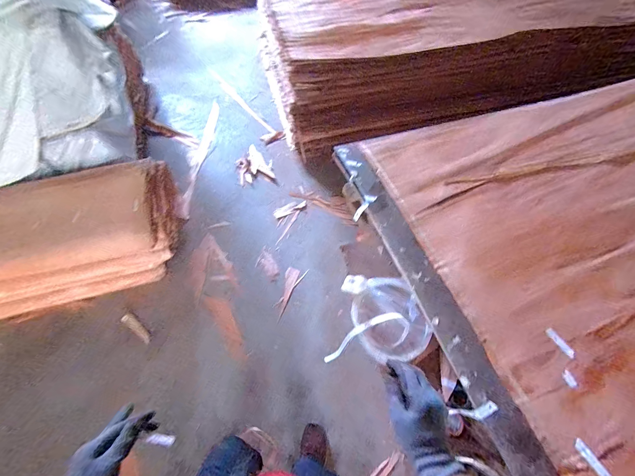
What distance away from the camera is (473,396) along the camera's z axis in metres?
0.479

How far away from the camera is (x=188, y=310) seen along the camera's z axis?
135.9 cm

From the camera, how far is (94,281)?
1.301 meters

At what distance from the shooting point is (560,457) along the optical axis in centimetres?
42.5

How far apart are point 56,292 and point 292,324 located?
1.104 meters

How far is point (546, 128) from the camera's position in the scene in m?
0.792

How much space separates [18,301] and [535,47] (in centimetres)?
281.3

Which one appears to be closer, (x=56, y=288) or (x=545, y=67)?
(x=56, y=288)

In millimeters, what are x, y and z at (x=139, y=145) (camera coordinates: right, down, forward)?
(-1200, -624, 1853)

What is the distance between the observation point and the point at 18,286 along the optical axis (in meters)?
1.194

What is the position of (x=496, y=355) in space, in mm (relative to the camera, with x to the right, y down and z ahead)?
(319, 209, 492)

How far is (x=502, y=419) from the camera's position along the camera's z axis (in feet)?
1.498

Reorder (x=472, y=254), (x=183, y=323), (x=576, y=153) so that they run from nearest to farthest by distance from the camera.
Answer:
1. (x=472, y=254)
2. (x=576, y=153)
3. (x=183, y=323)

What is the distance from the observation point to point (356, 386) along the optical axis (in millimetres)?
1142

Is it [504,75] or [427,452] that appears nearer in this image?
[427,452]

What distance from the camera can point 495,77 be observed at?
1516 millimetres

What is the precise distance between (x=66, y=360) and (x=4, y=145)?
1025mm

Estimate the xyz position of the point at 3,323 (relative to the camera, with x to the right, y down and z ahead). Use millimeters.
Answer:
(-1440, 392, 1264)

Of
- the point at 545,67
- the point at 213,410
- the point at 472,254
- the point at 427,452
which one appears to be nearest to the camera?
the point at 427,452

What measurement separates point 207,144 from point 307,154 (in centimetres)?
79.2

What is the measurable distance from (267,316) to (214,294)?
30.9 centimetres

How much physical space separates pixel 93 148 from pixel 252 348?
1.239m

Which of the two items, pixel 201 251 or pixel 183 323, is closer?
pixel 183 323
